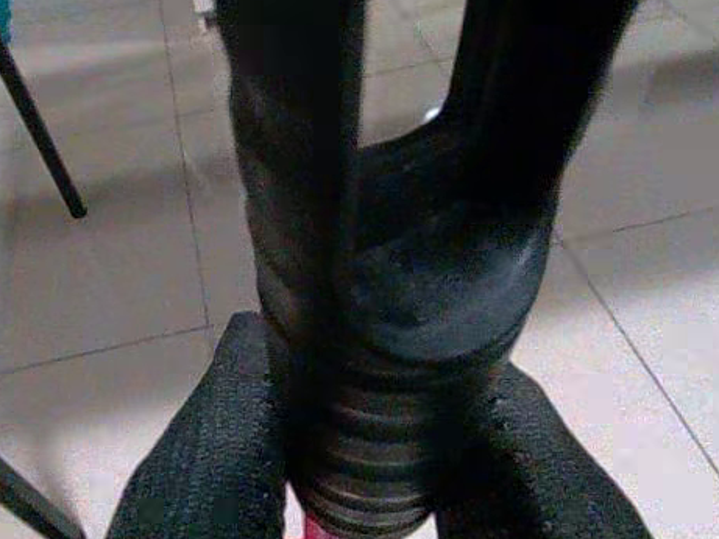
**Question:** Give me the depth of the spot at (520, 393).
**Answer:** 7.7 cm

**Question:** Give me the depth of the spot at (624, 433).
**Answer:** 79.0 cm

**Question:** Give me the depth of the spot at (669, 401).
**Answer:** 81.7 cm

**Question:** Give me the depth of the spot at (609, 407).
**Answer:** 81.2 cm

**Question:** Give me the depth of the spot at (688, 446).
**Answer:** 77.8 cm

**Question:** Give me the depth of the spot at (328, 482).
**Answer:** 7.5 cm

